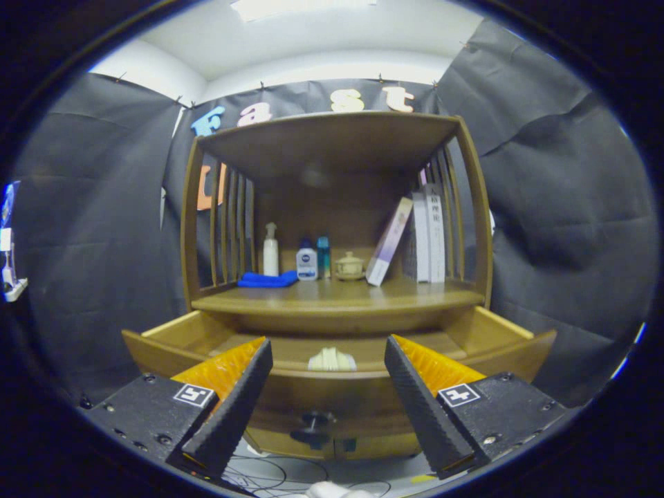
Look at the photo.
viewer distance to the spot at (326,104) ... 1.07 metres.
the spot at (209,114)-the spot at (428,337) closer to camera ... The spot at (428,337).
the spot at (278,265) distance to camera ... 0.66 metres.
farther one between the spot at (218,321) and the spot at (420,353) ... The spot at (218,321).
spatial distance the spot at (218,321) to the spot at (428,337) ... 0.43 metres.
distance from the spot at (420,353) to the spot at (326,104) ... 1.45 metres.
